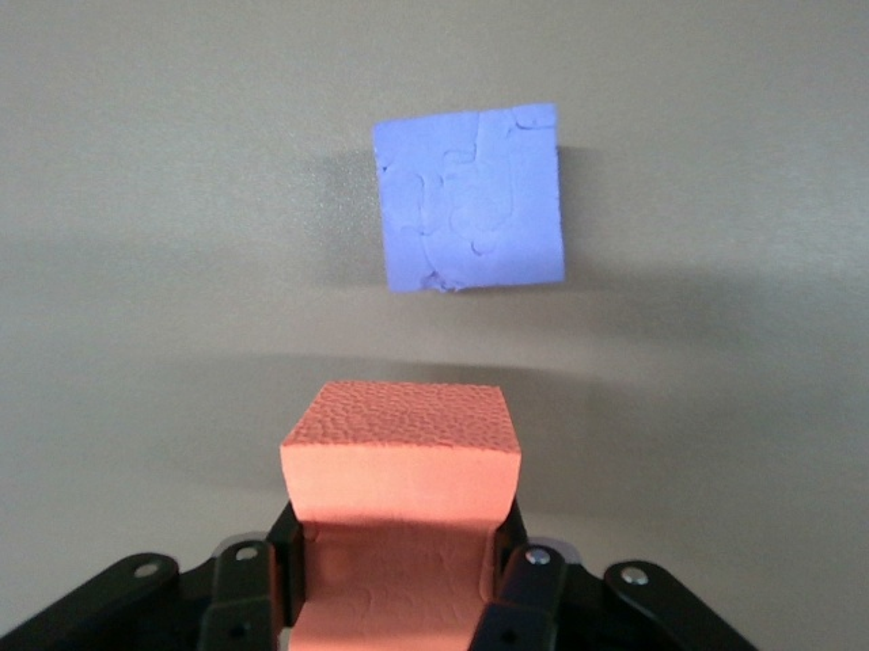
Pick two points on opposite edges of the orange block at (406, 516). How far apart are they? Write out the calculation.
True size ≈ 5.3 cm
Edges: (298, 516), (505, 516)
Size in the image = 505 - 298 = 207 px
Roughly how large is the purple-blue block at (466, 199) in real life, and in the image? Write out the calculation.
True size ≈ 6.0 cm
Edges: (381, 206), (559, 192)
Size in the image = √((559 - 381)² + (206 - 192)²) = 179 px
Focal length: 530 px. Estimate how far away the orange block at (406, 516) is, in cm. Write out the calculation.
Distance from the camera = focal length · true size / size in the image = 530 · 5.3 / 207 = 13.6 cm
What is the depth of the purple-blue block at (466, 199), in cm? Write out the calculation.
Distance from the camera = focal length · true size / size in the image = 530 · 6.0 / 179 = 17.8 cm
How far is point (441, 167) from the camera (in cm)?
17.6
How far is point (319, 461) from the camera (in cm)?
12.9
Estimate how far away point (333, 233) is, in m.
0.241
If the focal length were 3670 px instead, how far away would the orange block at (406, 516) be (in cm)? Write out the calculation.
Distance from the camera = focal length · true size / size in the image = 3670 · 5.3 / 207 = 94.0 cm
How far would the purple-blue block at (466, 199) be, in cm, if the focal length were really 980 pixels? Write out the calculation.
Distance from the camera = focal length · true size / size in the image = 980 · 6.0 / 179 = 32.8 cm
